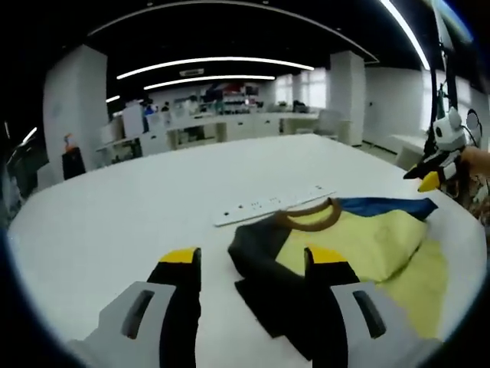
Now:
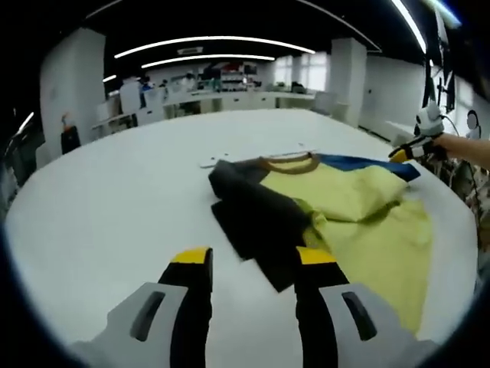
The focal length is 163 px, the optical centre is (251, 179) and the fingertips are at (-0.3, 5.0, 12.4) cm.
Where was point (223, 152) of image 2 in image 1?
[236, 203]
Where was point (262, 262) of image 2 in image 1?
[292, 338]
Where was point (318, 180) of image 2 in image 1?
[341, 235]
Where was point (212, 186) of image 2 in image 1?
[233, 261]
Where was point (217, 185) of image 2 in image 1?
[241, 263]
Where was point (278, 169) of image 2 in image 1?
[299, 226]
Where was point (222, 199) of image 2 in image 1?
[246, 278]
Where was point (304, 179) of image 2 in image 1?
[327, 236]
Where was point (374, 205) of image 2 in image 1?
[399, 261]
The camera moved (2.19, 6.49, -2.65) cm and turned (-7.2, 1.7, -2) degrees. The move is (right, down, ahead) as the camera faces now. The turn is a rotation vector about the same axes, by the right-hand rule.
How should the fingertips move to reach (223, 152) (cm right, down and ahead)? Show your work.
In image 1: (236, 203)
Lens distortion: small
With the camera's turn undone = (236, 203) rotated by (7.2, -1.7, 2) degrees = (231, 182)
Shift in y = 182 - 152 = 30 px
Pixels from centre = 182 - 179 = 3 px
Depth = (focal length × move down - pixels from centre × move ahead) / shift = (163 × 6.49 - 3 × (-2.65)) / 30 = (1057.87 - (-7.95)) / 30 = 1065.82 / 30 = 35.5 cm
Right of the camera ≈ -6.3 cm
Down from the camera ≈ -6.2 cm
Offset = (right, down, depth) - fingertips = (-6.3, -6.2, 35.5) - (-0.3, 5.0, 12.4) = (-6.0, -11.2, 23.1) cm
Between the fingers? no
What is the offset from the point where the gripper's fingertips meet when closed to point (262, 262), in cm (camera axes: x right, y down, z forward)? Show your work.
In image 1: (292, 338)
Lens distortion: too large to triangulate
Depth ≈ 14.3 cm
Right of the camera ≈ 1.1 cm
Down from the camera ≈ 7.9 cm
Offset = (right, down, depth) - fingertips = (1.1, 7.9, 14.3) - (-0.3, 5.0, 12.4) = (1.4, 2.9, 1.9) cm
Between the fingers? no
